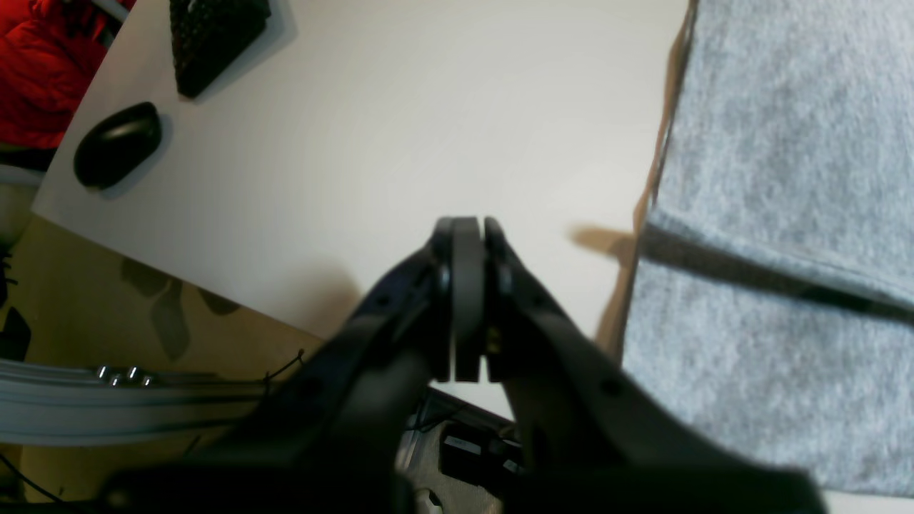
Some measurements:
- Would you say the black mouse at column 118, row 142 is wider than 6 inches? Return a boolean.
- False
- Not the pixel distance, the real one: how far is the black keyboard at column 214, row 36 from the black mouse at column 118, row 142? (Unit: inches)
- Approximately 6.3 inches.
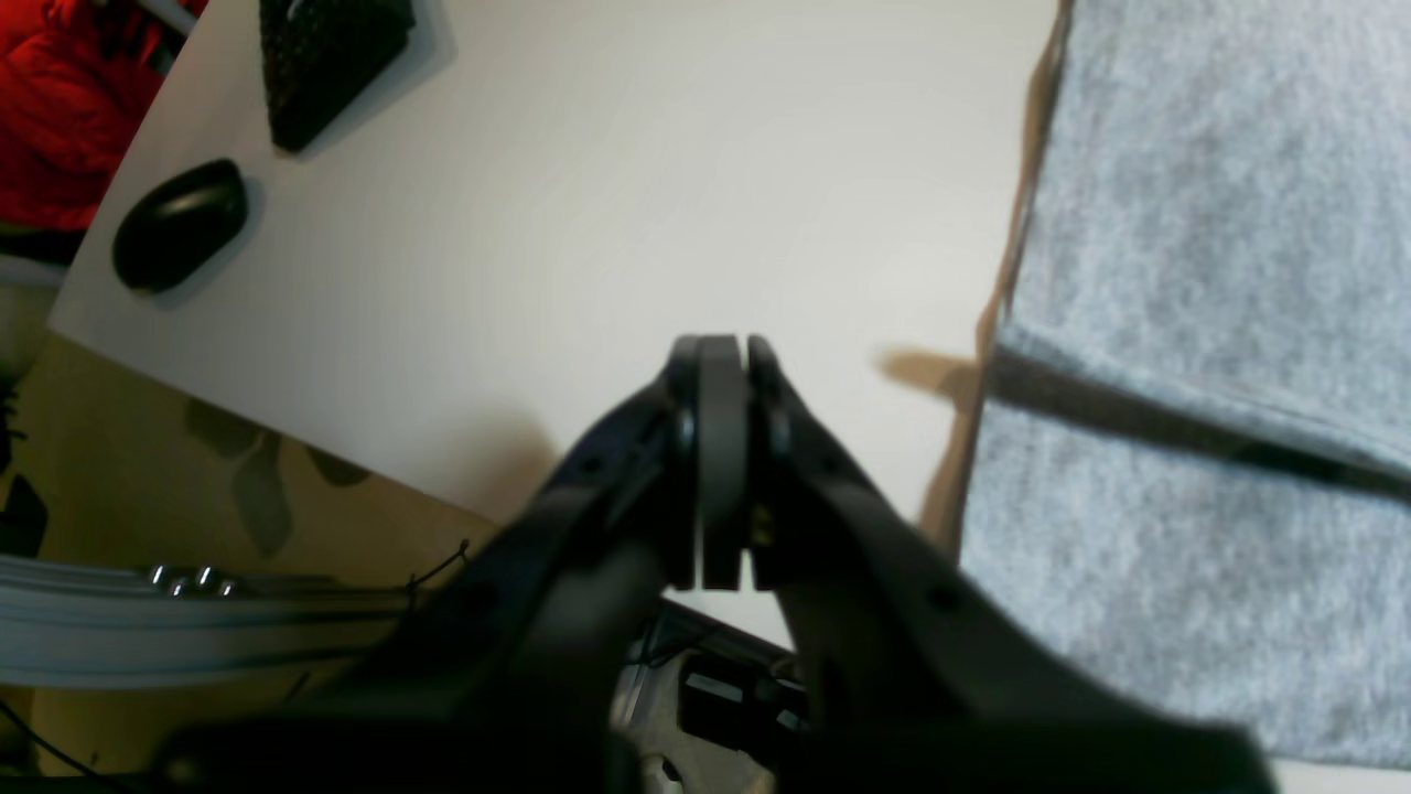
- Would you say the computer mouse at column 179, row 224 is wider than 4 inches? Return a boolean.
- False
